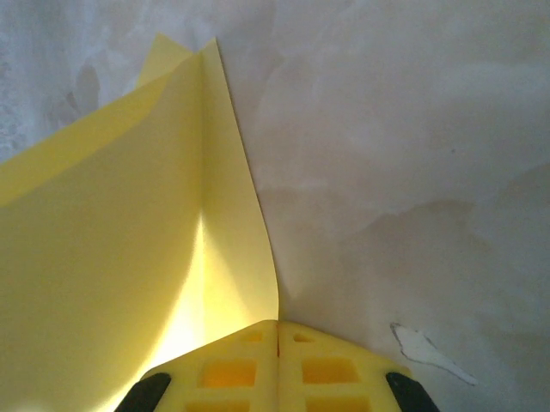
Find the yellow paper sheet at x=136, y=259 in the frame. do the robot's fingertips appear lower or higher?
Lower
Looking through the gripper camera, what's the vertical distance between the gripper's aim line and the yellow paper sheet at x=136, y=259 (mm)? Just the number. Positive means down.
-23
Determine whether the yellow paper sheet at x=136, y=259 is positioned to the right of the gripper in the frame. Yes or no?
No
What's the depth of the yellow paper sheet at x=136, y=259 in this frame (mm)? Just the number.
88
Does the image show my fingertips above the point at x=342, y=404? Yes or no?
Yes
